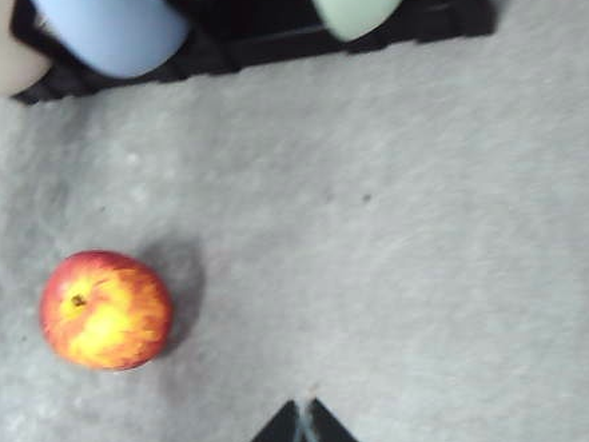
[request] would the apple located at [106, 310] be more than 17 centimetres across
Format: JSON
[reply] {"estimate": false}
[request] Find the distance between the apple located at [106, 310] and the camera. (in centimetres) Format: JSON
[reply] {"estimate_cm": 34.3}
